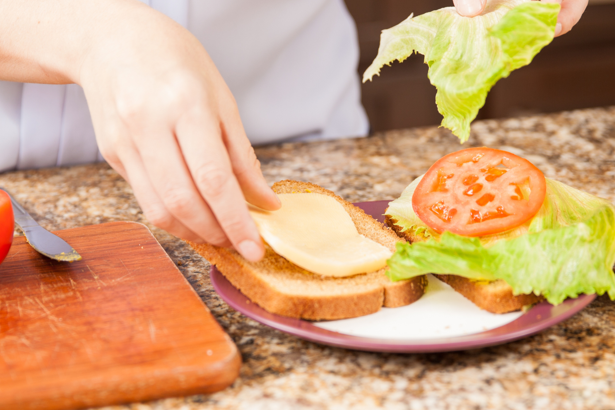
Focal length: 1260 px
[request] Camera-to-plate range?
A) 0.352 m
B) 1.957 m
C) 0.624 m
D) 1.105 m
[reply] C
[request] Please determine how far apart the plate at pixel column 403, row 345 and the slice of cheese at pixel column 319, row 236 are.
A) 0.116 m
B) 0.044 m
C) 0.072 m
[reply] A
[request] What's the spatial distance between the red tomato slice at pixel column 480, row 192 and pixel column 95, row 2?
A) 0.082 m
B) 0.244 m
C) 0.141 m
D) 0.420 m
[reply] B
[request] Measure pixel column 89, row 278 to pixel column 613, row 237, straight line.
A) 0.298 m
B) 0.499 m
[reply] A
